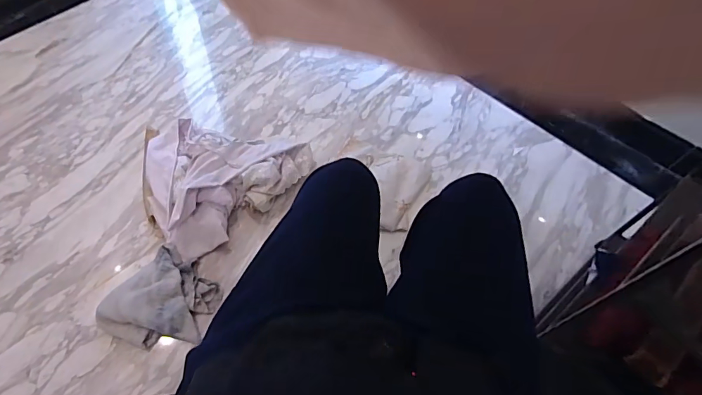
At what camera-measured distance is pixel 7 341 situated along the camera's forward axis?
3.312ft

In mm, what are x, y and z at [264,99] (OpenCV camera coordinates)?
(-321, -351, 1537)

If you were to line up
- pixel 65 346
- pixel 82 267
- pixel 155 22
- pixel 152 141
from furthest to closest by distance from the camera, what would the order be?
pixel 155 22 → pixel 152 141 → pixel 82 267 → pixel 65 346

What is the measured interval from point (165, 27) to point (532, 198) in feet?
4.944

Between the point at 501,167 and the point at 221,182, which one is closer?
the point at 221,182

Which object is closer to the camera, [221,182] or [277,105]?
[221,182]

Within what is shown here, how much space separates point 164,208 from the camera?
1169mm

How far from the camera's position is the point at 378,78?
163.0cm

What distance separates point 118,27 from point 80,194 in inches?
31.46

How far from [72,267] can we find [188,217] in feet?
1.232

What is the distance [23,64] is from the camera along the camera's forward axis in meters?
1.511

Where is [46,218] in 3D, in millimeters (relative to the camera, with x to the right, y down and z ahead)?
(-950, 64, 1219)

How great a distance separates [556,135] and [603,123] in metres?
0.134

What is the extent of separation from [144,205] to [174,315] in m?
0.383

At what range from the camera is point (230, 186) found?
4.100ft

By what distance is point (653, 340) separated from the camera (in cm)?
70.3

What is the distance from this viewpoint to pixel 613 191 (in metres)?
1.405

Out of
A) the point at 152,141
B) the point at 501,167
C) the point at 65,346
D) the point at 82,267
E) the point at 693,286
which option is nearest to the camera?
the point at 693,286

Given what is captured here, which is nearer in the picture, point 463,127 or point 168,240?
point 168,240

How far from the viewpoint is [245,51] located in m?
1.647

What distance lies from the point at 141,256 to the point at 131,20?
3.540 feet

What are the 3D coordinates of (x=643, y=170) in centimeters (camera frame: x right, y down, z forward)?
(89.0, -7.6, 145.1)

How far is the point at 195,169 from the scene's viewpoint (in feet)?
3.898
